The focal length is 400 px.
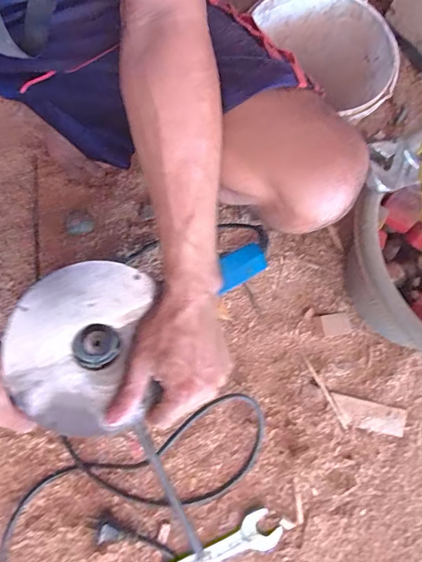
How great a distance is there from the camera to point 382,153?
413 mm

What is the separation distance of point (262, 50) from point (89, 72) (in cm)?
16.6

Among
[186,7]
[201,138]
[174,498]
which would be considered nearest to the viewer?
[186,7]

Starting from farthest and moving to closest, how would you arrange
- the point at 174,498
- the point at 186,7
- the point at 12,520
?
the point at 12,520, the point at 174,498, the point at 186,7

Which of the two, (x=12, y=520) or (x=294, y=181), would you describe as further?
(x=12, y=520)

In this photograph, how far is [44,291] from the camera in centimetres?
35.6

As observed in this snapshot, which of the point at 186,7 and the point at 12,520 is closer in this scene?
the point at 186,7

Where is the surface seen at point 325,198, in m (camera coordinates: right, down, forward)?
(0.092, -0.068, 0.326)

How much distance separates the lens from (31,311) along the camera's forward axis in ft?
1.155

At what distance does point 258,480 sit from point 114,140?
1.514ft

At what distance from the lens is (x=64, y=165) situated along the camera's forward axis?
1.956 feet

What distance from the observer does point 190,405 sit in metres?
0.356

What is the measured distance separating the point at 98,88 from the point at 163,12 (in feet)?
0.415

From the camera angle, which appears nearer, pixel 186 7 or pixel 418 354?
pixel 186 7

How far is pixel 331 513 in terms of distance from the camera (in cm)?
55.5

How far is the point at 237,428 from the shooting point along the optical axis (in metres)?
0.567

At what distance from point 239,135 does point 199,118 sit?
43 mm

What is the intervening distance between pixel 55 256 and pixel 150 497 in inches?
13.78

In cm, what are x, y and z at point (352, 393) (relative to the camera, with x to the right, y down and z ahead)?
(18.9, 14.8, 57.2)

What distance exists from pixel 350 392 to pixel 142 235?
1.185 ft

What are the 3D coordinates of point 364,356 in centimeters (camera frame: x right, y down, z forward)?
(21.0, 10.0, 58.0)

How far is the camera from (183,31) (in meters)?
0.285

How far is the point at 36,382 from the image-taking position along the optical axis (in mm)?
353
